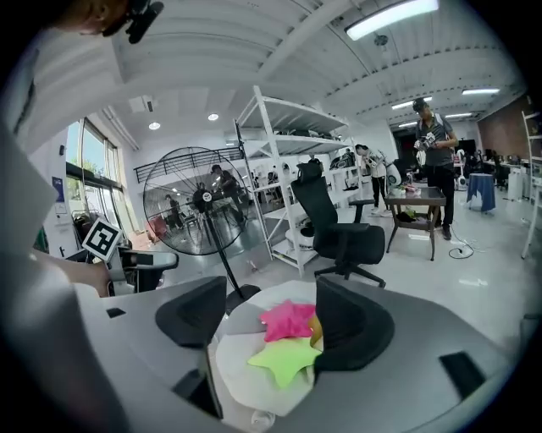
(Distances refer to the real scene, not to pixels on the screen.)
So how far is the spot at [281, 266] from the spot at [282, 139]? That's roughly 1.481 m.
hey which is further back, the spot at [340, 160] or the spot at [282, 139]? The spot at [340, 160], by depth.
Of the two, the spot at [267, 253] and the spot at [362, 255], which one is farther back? The spot at [267, 253] is the farther one.
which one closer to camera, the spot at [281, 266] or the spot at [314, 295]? The spot at [314, 295] is closest.
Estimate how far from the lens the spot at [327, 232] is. About 1.043 m from the camera.
